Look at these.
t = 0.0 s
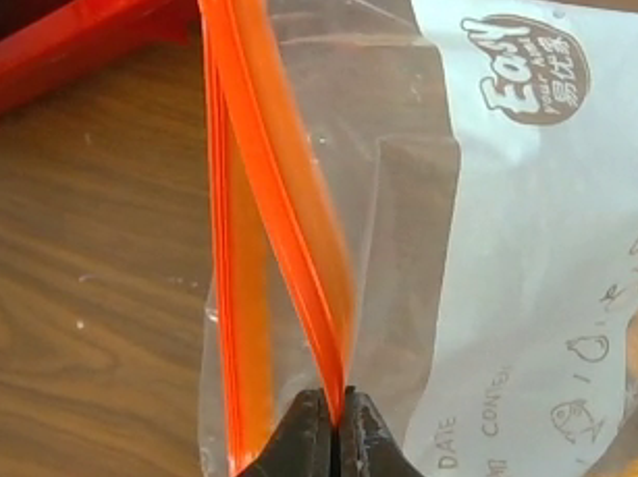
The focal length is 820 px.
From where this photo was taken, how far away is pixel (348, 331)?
roughly 5.0 in
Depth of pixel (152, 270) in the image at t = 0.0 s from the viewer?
roughly 17.1 in
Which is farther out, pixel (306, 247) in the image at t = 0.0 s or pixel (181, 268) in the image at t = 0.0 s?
pixel (181, 268) in the image at t = 0.0 s
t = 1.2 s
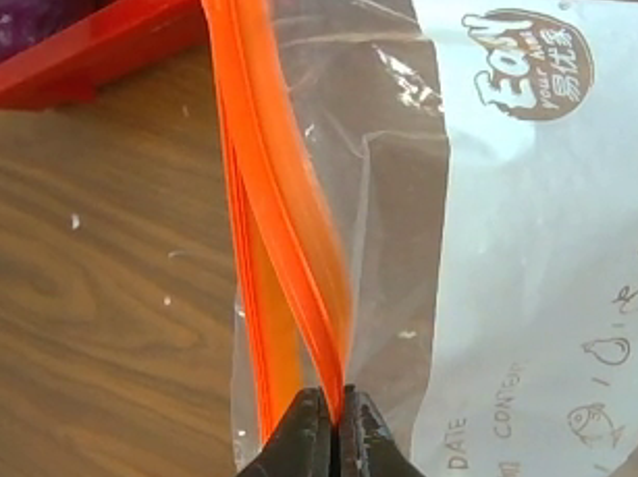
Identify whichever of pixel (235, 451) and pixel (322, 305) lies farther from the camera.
pixel (235, 451)
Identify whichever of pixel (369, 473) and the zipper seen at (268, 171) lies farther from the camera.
the zipper seen at (268, 171)
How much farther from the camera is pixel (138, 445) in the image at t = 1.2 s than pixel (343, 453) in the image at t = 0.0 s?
14.2 in
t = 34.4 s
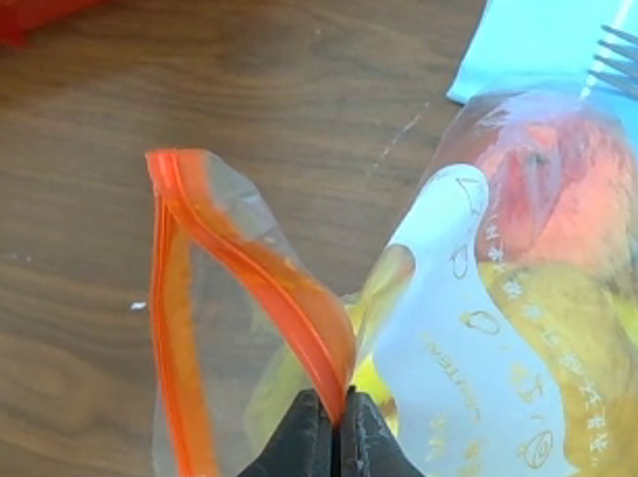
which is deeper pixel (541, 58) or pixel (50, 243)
pixel (50, 243)
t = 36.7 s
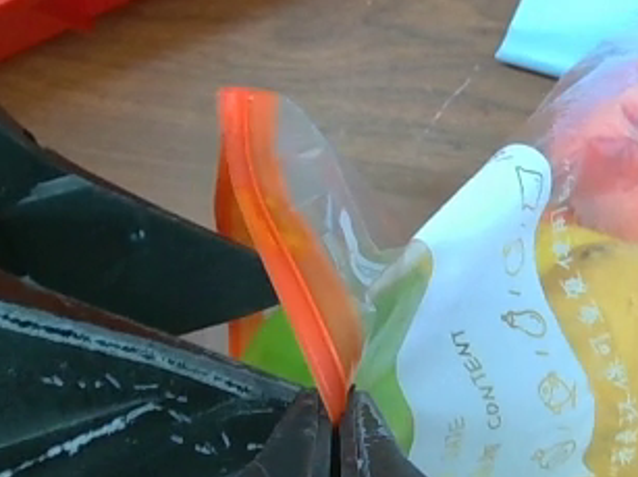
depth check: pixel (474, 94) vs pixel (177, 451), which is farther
pixel (474, 94)
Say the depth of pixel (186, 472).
roughly 5.9 in
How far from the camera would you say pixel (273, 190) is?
roughly 6.9 in
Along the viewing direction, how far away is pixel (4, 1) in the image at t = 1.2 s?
roughly 17.0 in
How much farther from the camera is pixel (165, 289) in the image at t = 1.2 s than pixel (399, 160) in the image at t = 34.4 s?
2.4 in
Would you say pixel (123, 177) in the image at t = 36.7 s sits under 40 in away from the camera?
yes
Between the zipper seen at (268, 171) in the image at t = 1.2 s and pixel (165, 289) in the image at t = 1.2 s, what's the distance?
roughly 13.0 in
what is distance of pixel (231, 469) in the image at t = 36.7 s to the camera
roughly 6.0 in
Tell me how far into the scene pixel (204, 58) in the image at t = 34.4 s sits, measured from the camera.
roughly 16.9 in
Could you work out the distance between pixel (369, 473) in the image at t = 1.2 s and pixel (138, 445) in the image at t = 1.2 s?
roughly 15.7 in
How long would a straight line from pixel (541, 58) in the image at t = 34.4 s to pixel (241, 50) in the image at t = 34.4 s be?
roughly 5.8 in
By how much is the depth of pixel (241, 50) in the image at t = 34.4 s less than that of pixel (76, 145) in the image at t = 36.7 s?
2.6 in
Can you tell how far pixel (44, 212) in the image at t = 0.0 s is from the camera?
roughly 18.6 in
